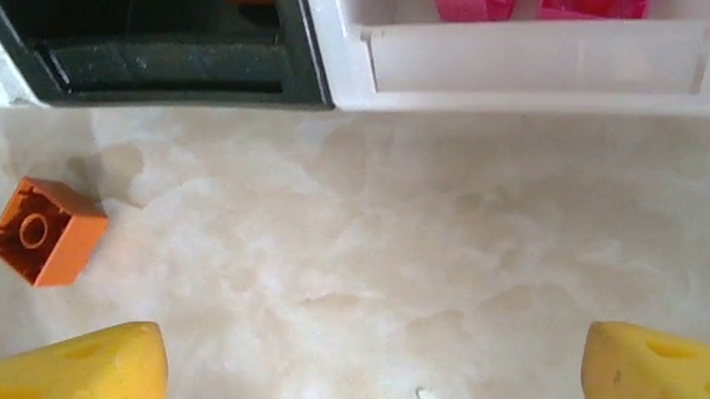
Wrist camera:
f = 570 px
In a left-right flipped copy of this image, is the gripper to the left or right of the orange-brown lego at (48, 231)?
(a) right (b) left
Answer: b
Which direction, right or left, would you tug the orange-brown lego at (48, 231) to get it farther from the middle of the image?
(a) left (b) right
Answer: a
